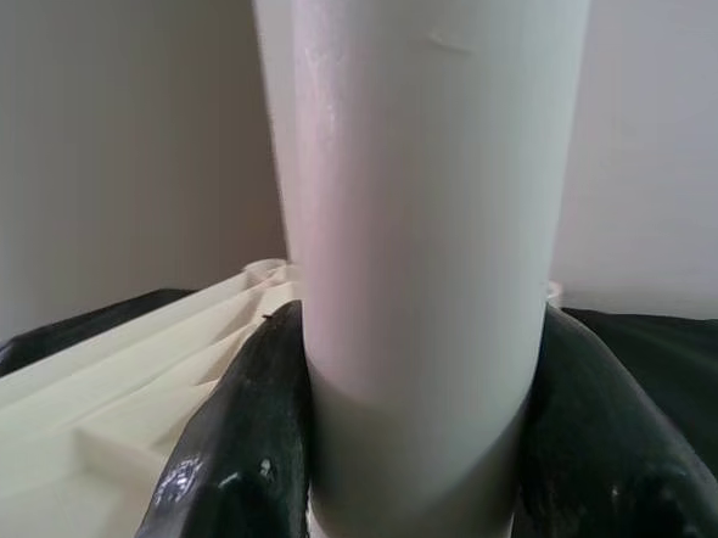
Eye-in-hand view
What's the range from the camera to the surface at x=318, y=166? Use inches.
2.4 inches
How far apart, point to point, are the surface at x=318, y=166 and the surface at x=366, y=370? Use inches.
1.0 inches
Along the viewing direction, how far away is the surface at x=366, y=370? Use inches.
2.4 inches
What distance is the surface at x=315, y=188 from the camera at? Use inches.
2.5 inches
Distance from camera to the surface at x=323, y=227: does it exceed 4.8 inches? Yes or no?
no
